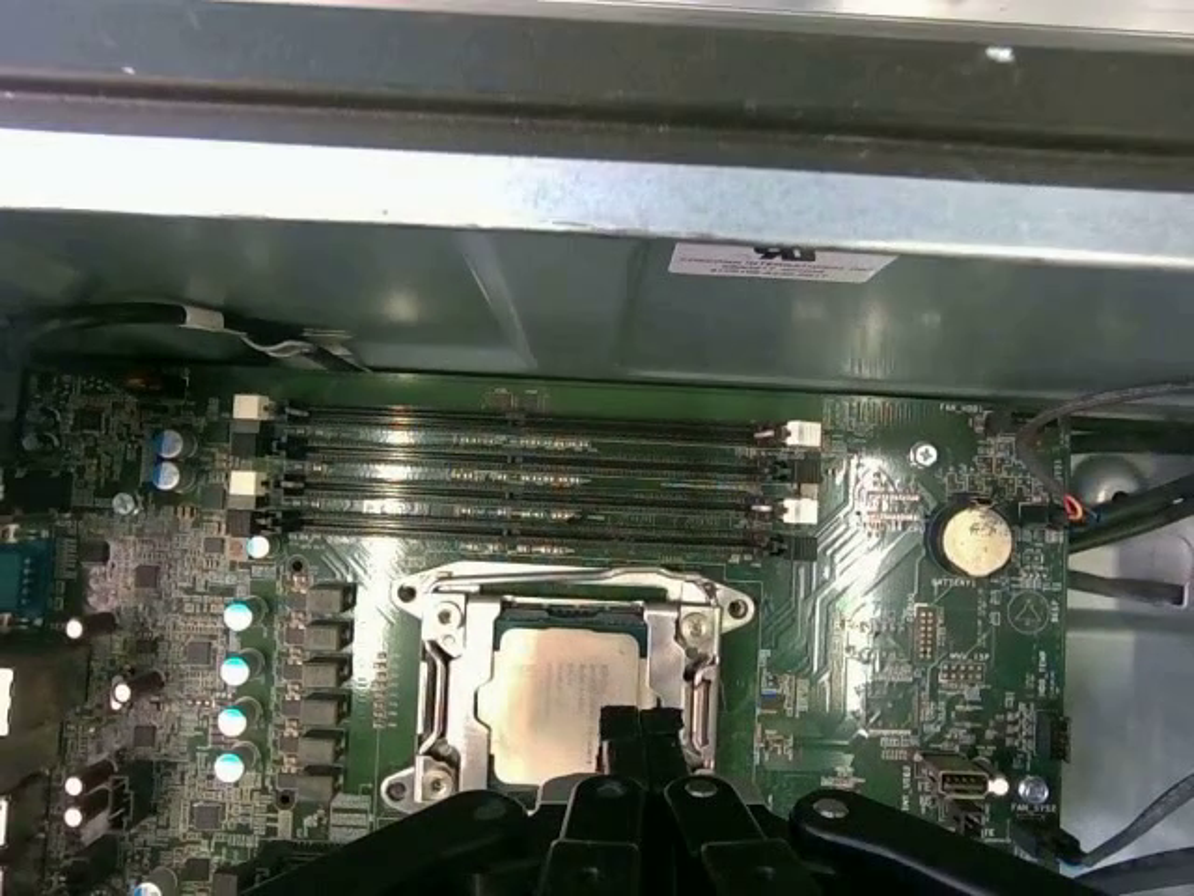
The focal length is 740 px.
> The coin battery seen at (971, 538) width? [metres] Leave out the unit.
0.023
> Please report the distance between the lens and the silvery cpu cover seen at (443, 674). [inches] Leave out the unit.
8.1
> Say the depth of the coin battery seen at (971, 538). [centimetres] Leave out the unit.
20.8
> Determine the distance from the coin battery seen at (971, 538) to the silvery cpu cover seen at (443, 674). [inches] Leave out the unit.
6.0
